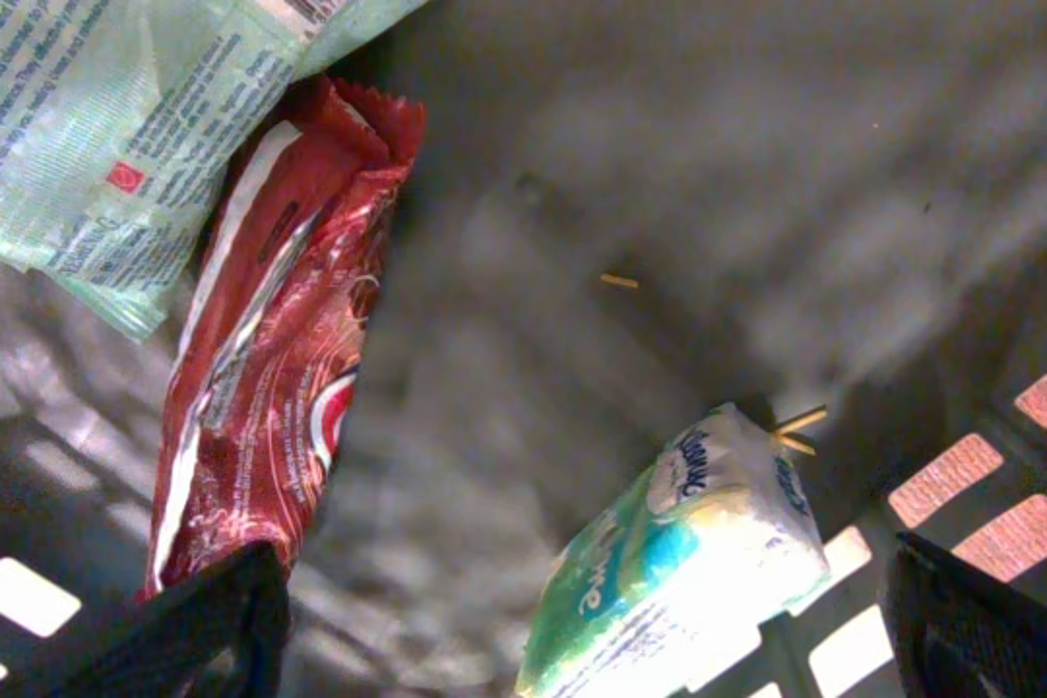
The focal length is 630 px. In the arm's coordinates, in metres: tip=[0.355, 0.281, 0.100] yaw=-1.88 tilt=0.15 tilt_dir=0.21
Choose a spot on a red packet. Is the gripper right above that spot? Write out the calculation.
Red packet: pixel (256, 388)
Spot straight below the gripper: (604, 378)
Gap right in the image ≈ -0.083 m
Gap up in the image ≈ 0.004 m
Image right, in the arm's axes = (cos(yaw), sin(yaw)) = (cos(-1.88), sin(-1.88)) = (-0.304, -0.953)
Image up, in the arm's axes = (-sin(yaw), cos(yaw)) = (0.953, -0.304)
Move = gap right · image right + gap up · image up = -0.083 · (-0.304, -0.953) + 0.004 · (0.953, -0.304) = (0.029, 0.078) m
New position = tip + move = (0.355, 0.281) + (0.029, 0.078) = (0.384, 0.359) m
Length of the move = √(0.029² + 0.078²) = 0.083 m
Lined up (within 0.02 m)? 0.083 ≥ 0.02, so no
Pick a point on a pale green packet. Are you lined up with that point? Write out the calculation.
Pale green packet: pixel (123, 134)
Spot straight below the gripper: (604, 378)
Gap right in the image ≈ -0.091 m
Gap up in the image ≈ 0.062 m
Image right, in the arm's axes = (cos(yaw), sin(yaw)) = (cos(-1.88), sin(-1.88)) = (-0.304, -0.953)
Image up, in the arm's axes = (-sin(yaw), cos(yaw)) = (0.953, -0.304)
Move = gap right · image right + gap up · image up = -0.091 · (-0.304, -0.953) + 0.062 · (0.953, -0.304) = (0.087, 0.068) m
New position = tip + move = (0.355, 0.281) + (0.087, 0.068) = (0.442, 0.349) m
Length of the move = √(0.087² + 0.068²) = 0.110 m
Lined up (within 0.02 m)? 0.110 ≥ 0.02, so no
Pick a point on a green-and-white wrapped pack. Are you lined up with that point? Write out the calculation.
Green-and-white wrapped pack: pixel (683, 563)
Spot straight below the gripper: (604, 378)
Gap right in the image ≈ 0.019 m
Gap up in the image ≈ -0.020 m
Image right, in the arm's axes = (cos(yaw), sin(yaw)) = (cos(-1.88), sin(-1.88)) = (-0.304, -0.953)
Image up, in the arm's axes = (-sin(yaw), cos(yaw)) = (0.953, -0.304)
Move = gap right · image right + gap up · image up = 0.019 · (-0.304, -0.953) + (-0.020) · (0.953, -0.304) = (-0.025, -0.012) m
New position = tip + move = (0.355, 0.281) + (-0.025, -0.012) = (0.330, 0.269) m
Length of the move = √((-0.025)² + (-0.012)²) = 0.028 m
Lined up (within 0.02 m)? 0.028 ≥ 0.02, so no
